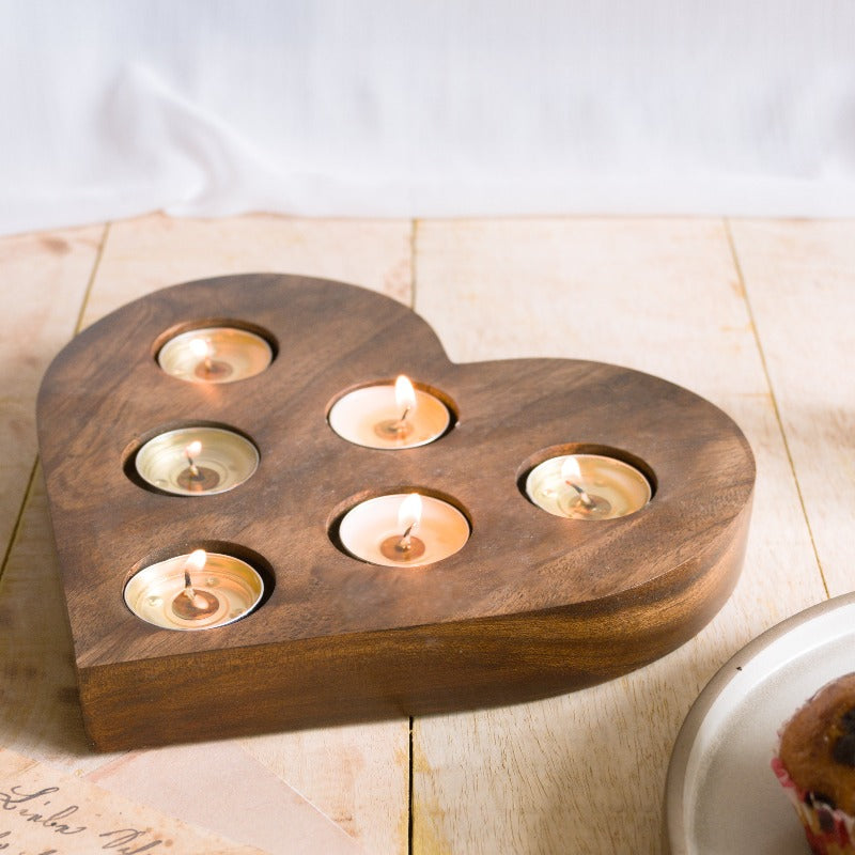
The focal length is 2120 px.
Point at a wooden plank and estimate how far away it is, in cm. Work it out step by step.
Pixel: (247, 252)
Edge pixels: (103, 262), (407, 246)
Span in pixels = sqrt((407 - 103)^2 + (262 - 246)^2) = 304 px
Real span ≈ 12.0 cm
Depth = focal length * real span / span in pixels = 2120 * 12.0 / 304 = 83.7 cm
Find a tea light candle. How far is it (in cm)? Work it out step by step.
Pixel: (195, 591)
Edge pixels: (124, 596), (263, 585)
Span in pixels = sqrt((263 - 124)^2 + (596 - 585)^2) = 139 px
Real span ≈ 3.9 cm
Depth = focal length * real span / span in pixels = 2120 * 3.9 / 139 = 59.5 cm
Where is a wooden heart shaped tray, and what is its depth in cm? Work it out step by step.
Pixel: (306, 488)
Edge pixels: (55, 510), (744, 531)
Span in pixels = sqrt((744 - 55)^2 + (531 - 510)^2) = 689 px
Real span ≈ 19.4 cm
Depth = focal length * real span / span in pixels = 2120 * 19.4 / 689 = 59.7 cm
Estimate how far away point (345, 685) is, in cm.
57.0
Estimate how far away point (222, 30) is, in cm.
90.0
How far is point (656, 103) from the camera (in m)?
0.911
